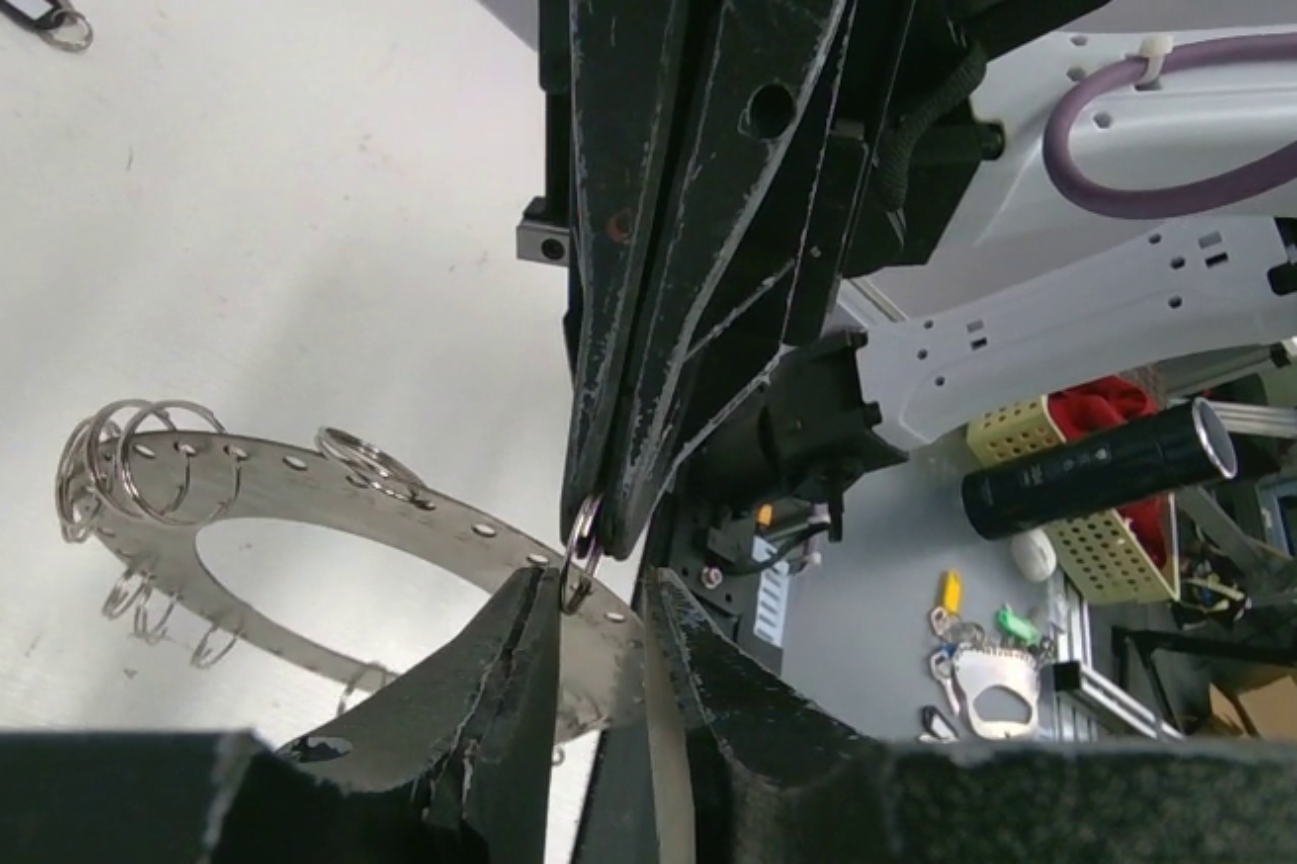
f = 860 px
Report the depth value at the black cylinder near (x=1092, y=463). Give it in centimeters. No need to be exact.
Estimated at 74 cm.

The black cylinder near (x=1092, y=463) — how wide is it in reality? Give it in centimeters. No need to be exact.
roughly 7 cm

